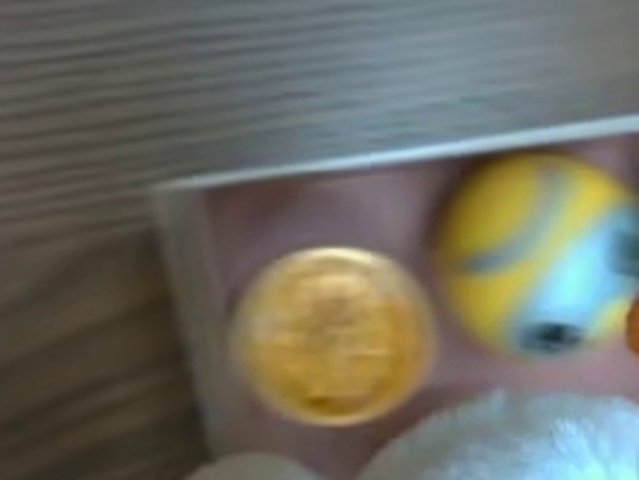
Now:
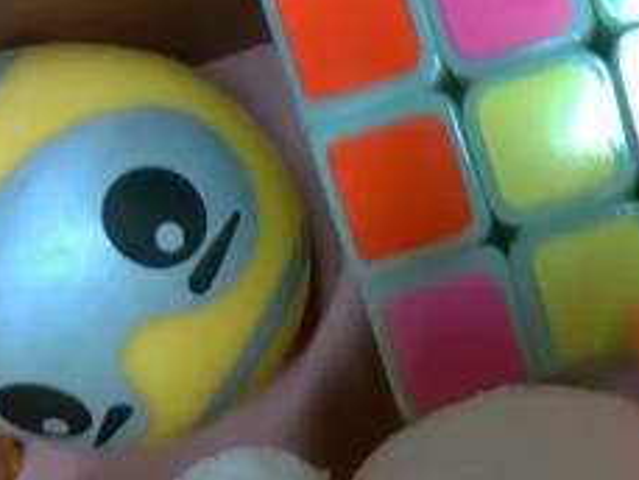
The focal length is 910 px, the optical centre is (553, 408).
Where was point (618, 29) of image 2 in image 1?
out of view
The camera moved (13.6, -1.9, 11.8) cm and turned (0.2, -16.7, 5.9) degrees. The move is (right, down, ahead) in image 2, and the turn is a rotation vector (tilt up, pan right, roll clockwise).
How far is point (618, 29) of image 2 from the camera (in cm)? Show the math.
Same point in image 1: out of view, so can't triangulate
Depth by eye ≈ 11.3 cm
